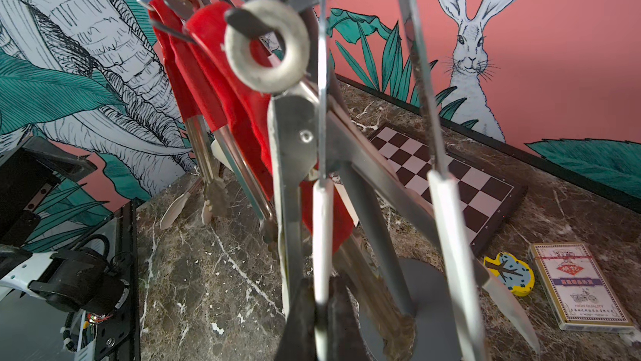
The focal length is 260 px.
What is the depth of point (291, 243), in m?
0.110
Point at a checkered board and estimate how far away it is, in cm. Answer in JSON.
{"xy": [491, 197], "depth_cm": 40.0}
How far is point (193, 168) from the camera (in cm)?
79.4
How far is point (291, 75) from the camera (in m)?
0.079
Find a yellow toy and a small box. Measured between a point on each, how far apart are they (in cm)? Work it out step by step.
Yellow toy: pixel (514, 272), depth ~ 33.9 cm
Small box: pixel (586, 306), depth ~ 29.3 cm
Offset in the image plane ~ 4.9 cm
Depth offset = 33.9 - 29.3 = 4.6 cm
Distance = sqrt(offset in the image plane**2 + depth offset**2) = sqrt(4.9**2 + 4.6**2) = 6.7 cm
